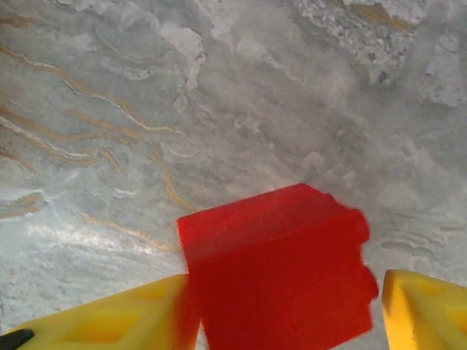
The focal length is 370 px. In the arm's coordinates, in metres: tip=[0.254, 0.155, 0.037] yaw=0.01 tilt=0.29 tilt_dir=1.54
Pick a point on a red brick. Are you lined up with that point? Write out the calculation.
Red brick: pixel (273, 283)
Spot straight below the gripper: (292, 290)
Error right in the image ≈ -0.005 m
Error up in the image ≈ 0.008 m
Image right, in the arm's axes = (cos(yaw), sin(yaw)) = (cos(0.01), sin(0.01)) = (1.000, 0.010)
Image up, in the arm's axes = (-sin(yaw), cos(yaw)) = (-0.010, 1.000)
Move = error right · image right + error up · image up = -0.005 · (1.000, 0.010) + 0.008 · (-0.010, 1.000) = (-0.005, 0.008) m
Target = tip + move = (0.254, 0.155) + (-0.005, 0.008) = (0.249, 0.163) m
Distance to move = √((-0.005)² + 0.008²) = 0.009 m
Lined up (within 0.02 m)? 0.009 < 0.02, so yes
